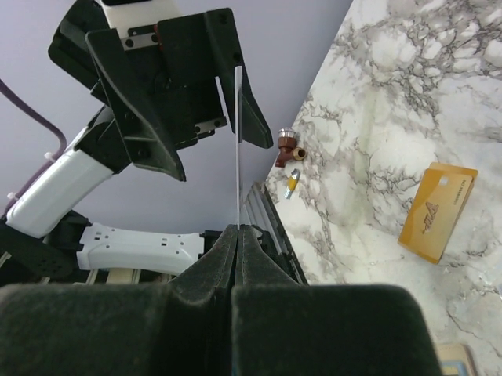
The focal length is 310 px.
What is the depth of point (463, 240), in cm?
27.7
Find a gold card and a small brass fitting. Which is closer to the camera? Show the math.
Gold card: pixel (437, 212), depth: about 30.7 cm
Small brass fitting: pixel (286, 148), depth: about 64.2 cm
Compare the depths: 30.7 < 64.2
Closer to the camera: gold card
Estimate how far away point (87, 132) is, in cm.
33.7
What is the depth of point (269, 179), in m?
0.745
